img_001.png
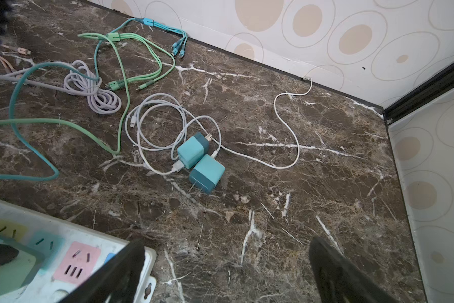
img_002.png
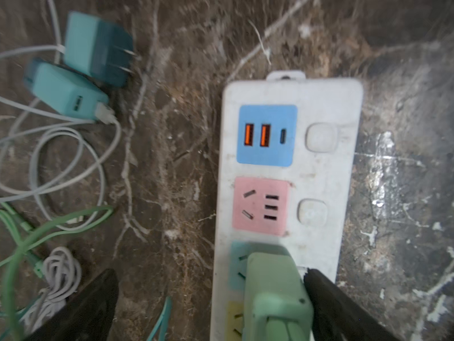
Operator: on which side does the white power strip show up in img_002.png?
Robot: right
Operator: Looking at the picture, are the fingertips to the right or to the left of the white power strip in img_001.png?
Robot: right
